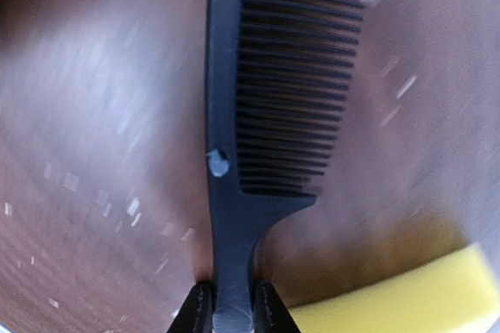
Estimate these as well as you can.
Which way would a fan aimed from the yellow sponge block at x=441, y=304 at the black comb at x=286, y=5 push the air, right or left as seen by the camera?

Left

Suppose the black comb at x=286, y=5 and the yellow sponge block at x=441, y=304 were shifted, keeping their distances from the camera, so it looked straight through both. Which would be in front, the black comb at x=286, y=5 or the yellow sponge block at x=441, y=304?

The black comb

If the gripper drifted off the yellow sponge block at x=441, y=304 and ended up over the black comb at x=286, y=5, which way did it drift, right or left?

Left

